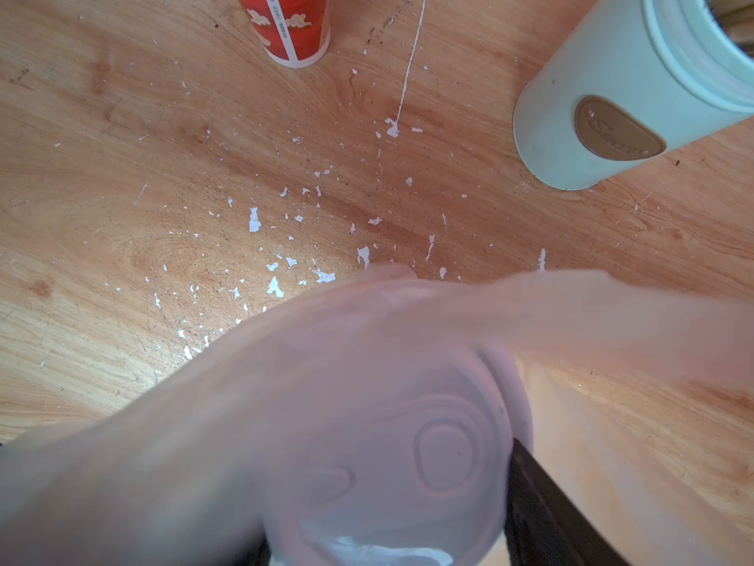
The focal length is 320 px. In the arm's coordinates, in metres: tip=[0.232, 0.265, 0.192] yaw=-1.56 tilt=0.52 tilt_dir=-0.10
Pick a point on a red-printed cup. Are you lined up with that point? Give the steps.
Red-printed cup: pixel (292, 30)
Where the gripper would land: (393, 456)
Offset right in the image ≈ -0.067 m
Offset up in the image ≈ 0.226 m
Image right, in the arm's axes = (cos(yaw), sin(yaw)) = (cos(-1.56), sin(-1.56)) = (0.011, -1.000)
Image up, in the arm's axes = (-sin(yaw), cos(yaw)) = (1.000, 0.011)
Move = offset right × image right + offset up × image up = -0.067 × (0.011, -1.000) + 0.226 × (1.000, 0.011) = (0.225, 0.069) m
New position = tip + move = (0.232, 0.265) + (0.225, 0.069) = (0.457, 0.334) m
Distance to move = √(0.225² + 0.069²) = 0.235 m
Lined up (within 0.02 m)? 0.235 ≥ 0.02, so no
